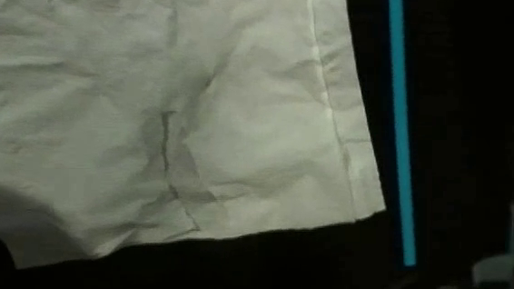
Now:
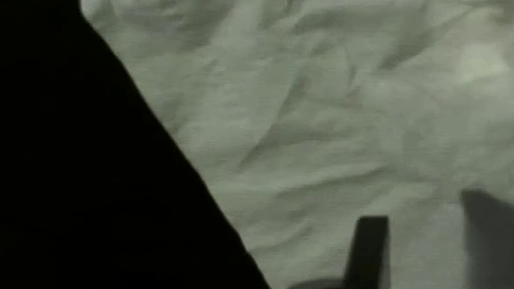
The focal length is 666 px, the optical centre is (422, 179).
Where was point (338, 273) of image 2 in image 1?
[19, 137]
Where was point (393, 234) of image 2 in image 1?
[63, 113]
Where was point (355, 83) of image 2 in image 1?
[52, 3]
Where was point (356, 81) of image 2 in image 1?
[53, 2]
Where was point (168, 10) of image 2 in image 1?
out of view
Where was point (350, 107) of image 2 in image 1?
[46, 17]
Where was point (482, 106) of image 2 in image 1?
[128, 32]
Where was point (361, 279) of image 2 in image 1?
on the gripper
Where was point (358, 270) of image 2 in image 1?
on the gripper
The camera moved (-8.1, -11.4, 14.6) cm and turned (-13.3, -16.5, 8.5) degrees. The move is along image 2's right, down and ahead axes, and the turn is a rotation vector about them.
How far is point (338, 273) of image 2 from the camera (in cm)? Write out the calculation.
Same point in image 1: (19, 137)
Lens distortion: small
With the camera's turn undone = (19, 137) rotated by (13.3, 16.5, -8.5) degrees = (227, 33)
Shift in y = 33 - 273 = -240 px
Pixels from centre = 33 - 179 = -146 px
Depth = (focal length × move down - pixels from centre × move ahead) / shift = (666 × (-11.4) - (-146) × 14.6) / (-240) = (-7592.4 - (-2131.6)) / (-240) = -5460.8 / (-240) = 22.8 cm
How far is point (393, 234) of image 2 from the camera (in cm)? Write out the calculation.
Same point in image 1: (63, 113)
Lens distortion: small
With the camera's turn undone = (63, 113) rotated by (13.3, 16.5, -8.5) degrees = (257, 4)
Shift in y = 4 - 234 = -230 px
Pixels from centre = 4 - 179 = -175 px
Depth = (focal length × move down - pixels from centre × move ahead) / shift = (666 × (-11.4) - (-175) × 14.6) / (-230) = (-7592.4 - (-2555)) / (-230) = -5037.4 / (-230) = 21.9 cm
